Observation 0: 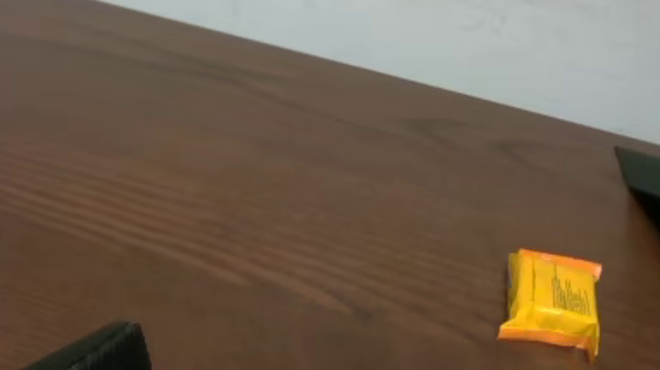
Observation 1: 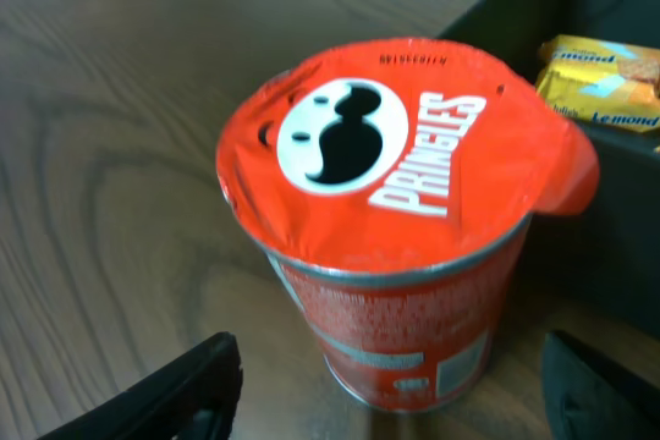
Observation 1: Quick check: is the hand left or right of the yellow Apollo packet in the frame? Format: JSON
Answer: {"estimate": "left"}
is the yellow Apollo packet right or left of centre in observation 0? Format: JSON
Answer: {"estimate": "right"}
